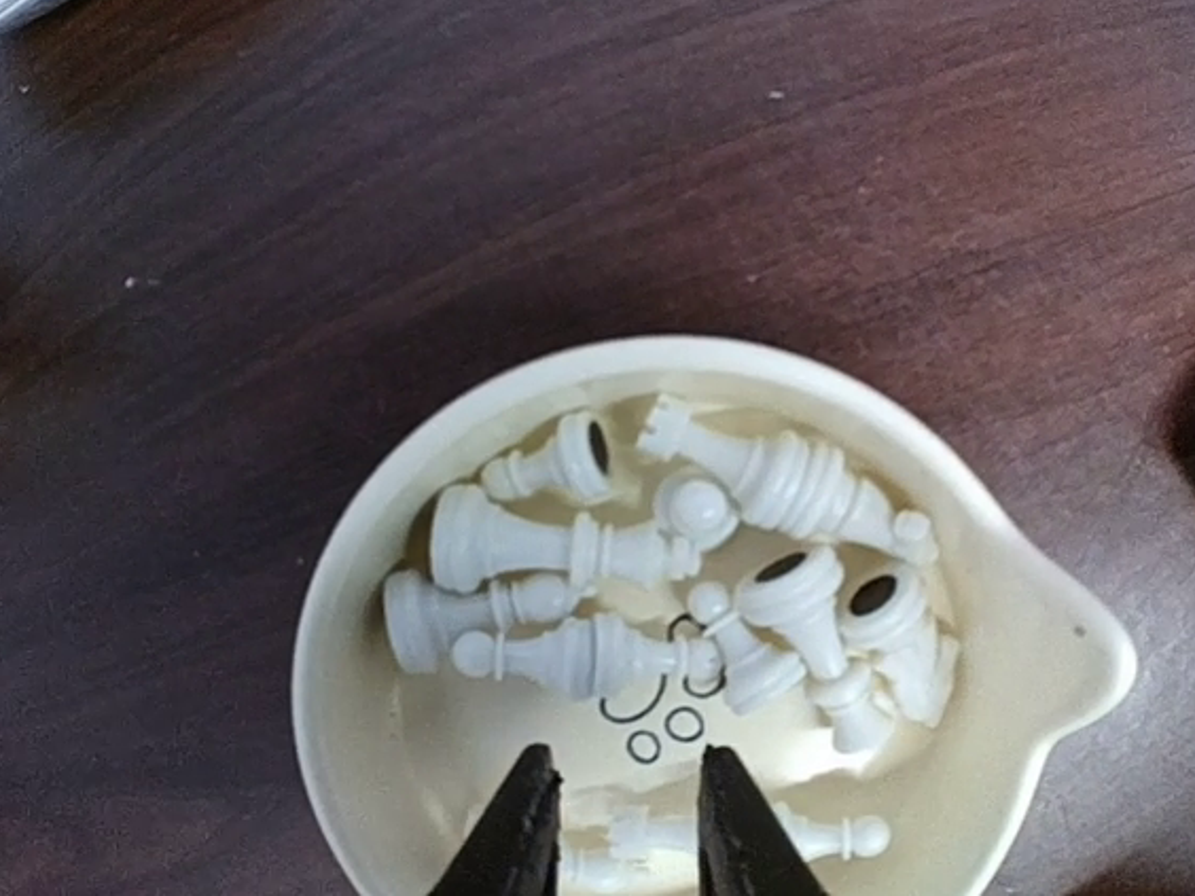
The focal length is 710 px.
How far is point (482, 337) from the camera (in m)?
0.148
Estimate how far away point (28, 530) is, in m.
0.154
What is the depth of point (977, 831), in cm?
10.0
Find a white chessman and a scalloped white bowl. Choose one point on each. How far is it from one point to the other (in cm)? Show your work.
White chessman: pixel (795, 488), depth ≈ 11.6 cm
Scalloped white bowl: pixel (399, 753), depth ≈ 11.7 cm
Difference in the image plane ≈ 8.7 cm
Depth difference = 11.7 - 11.6 = 0.1 cm
Distance = √(difference in the image plane² + depth difference²) = √(8.7² + 0.1²) = 8.7 cm
